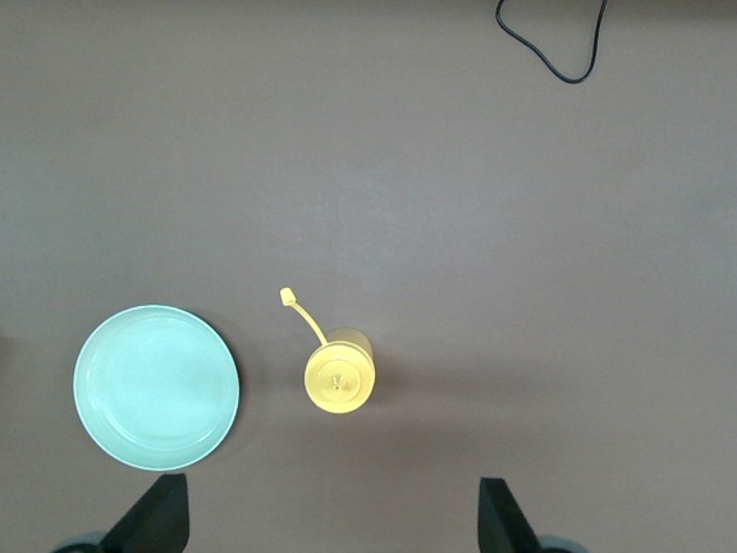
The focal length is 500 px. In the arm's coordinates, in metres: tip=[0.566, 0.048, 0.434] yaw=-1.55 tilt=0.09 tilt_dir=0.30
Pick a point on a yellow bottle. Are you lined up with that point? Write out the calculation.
Yellow bottle: at (339, 371)
Where the gripper would land: (363, 369)
Error right in the picture ≈ -0.020 m
Error up in the picture ≈ -0.001 m
Picture right, in the arm's axes = (cos(yaw), sin(yaw)) = (cos(-1.55), sin(-1.55)) = (0.021, -1.000)
Picture up, in the arm's axes = (-sin(yaw), cos(yaw)) = (1.000, 0.021)
Move = error right × picture right + error up × picture up = -0.020 × (0.021, -1.000) + (-0.001) × (1.000, 0.021) = (-0.001, 0.020) m
Target = tip + move = (0.566, 0.048) + (-0.001, 0.020) = (0.565, 0.068) m
Length of the move = √((-0.001)² + 0.020²) = 0.02002 m
Lined up (within 0.02 m)? 0.02002 ≥ 0.02, so no
